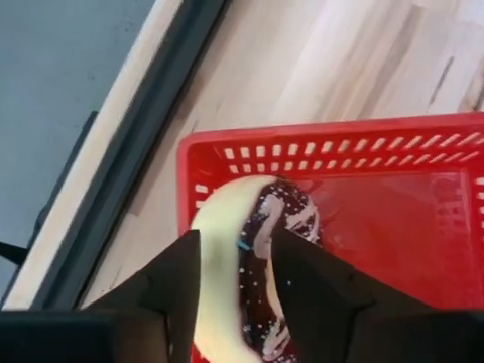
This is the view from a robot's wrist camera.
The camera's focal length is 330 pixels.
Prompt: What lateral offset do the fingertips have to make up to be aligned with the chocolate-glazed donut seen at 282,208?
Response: Best guess: 18 mm right.

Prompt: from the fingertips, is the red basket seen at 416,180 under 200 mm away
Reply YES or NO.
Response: YES

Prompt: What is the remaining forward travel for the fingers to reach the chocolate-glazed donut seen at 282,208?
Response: 18 mm more.

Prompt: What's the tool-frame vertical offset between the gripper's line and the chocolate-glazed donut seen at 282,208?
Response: Around 4 mm up, I think.

